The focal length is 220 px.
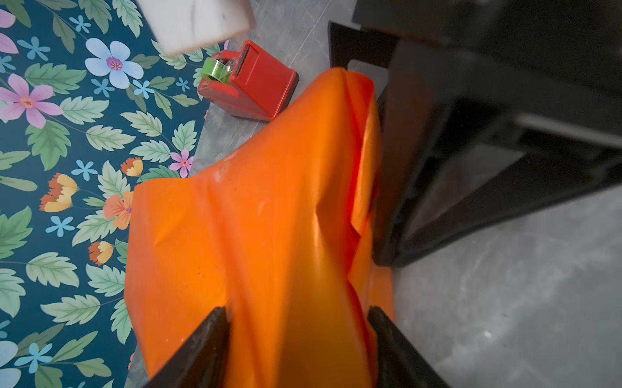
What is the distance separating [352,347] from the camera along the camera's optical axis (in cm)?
7.0

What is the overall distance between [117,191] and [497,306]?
544mm

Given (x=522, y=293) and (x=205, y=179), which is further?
(x=205, y=179)

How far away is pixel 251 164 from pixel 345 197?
0.06 m

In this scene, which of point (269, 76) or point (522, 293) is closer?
point (522, 293)

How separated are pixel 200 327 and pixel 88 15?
607mm

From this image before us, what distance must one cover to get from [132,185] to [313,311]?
0.50 metres

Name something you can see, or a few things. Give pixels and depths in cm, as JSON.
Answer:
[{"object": "paper", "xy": [269, 218], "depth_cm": 9.5}, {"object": "green tape roll", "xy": [217, 69], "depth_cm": 27.4}]

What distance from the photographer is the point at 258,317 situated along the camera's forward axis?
8.0 cm

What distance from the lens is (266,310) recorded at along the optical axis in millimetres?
79

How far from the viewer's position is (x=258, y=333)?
7.8 centimetres

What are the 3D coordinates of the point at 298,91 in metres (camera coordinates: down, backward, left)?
(-0.115, -0.254, 0.000)

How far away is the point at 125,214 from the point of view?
1.388 feet

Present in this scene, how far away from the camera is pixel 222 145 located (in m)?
0.38

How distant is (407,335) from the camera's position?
11.2 centimetres

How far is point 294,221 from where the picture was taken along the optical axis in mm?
83

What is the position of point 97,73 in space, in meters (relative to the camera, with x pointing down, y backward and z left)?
(-0.219, -0.412, 0.380)

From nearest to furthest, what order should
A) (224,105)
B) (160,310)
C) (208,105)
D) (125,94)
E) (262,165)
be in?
(262,165) < (160,310) < (224,105) < (125,94) < (208,105)
